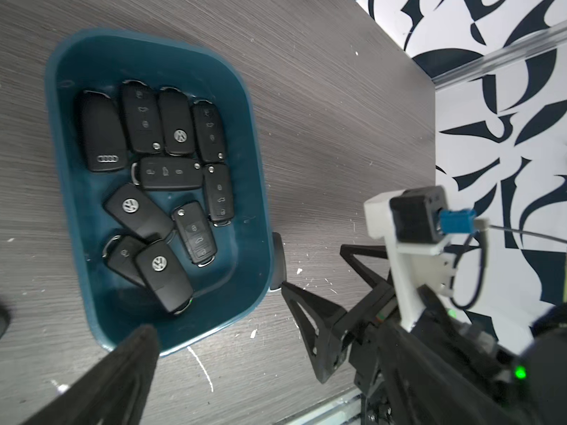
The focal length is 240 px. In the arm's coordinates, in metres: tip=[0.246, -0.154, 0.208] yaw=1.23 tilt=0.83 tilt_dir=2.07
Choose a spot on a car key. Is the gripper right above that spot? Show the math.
Car key: at (101, 135)
Where the gripper would land: (166, 280)
Offset right in the picture ≈ -0.057 m
Offset up in the picture ≈ 0.120 m
Picture right, in the arm's axes = (cos(yaw), sin(yaw)) = (cos(1.23), sin(1.23)) = (0.334, 0.942)
Picture up, in the arm's axes = (-sin(yaw), cos(yaw)) = (-0.942, 0.334)
Move = offset right * picture right + offset up * picture up = -0.057 * (0.334, 0.942) + 0.120 * (-0.942, 0.334) = (-0.132, -0.014) m
New position = tip + move = (0.246, -0.154) + (-0.132, -0.014) = (0.114, -0.168) m
Distance to move = sqrt((-0.132)^2 + (-0.014)^2) = 0.133 m
Lined up (within 0.02 m)? 0.133 >= 0.02, so no
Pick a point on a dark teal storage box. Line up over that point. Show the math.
Dark teal storage box: at (99, 58)
Where the gripper would land: (166, 280)
Offset right in the picture ≈ -0.062 m
Offset up in the picture ≈ 0.173 m
Picture right, in the arm's axes = (cos(yaw), sin(yaw)) = (cos(1.23), sin(1.23)) = (0.334, 0.942)
Picture up, in the arm's axes = (-sin(yaw), cos(yaw)) = (-0.942, 0.334)
Move = offset right * picture right + offset up * picture up = -0.062 * (0.334, 0.942) + 0.173 * (-0.942, 0.334) = (-0.184, -0.001) m
New position = tip + move = (0.246, -0.154) + (-0.184, -0.001) = (0.062, -0.155) m
Distance to move = sqrt((-0.184)^2 + (-0.001)^2) = 0.184 m
Lined up already (within 0.02 m)? 0.184 >= 0.02, so no
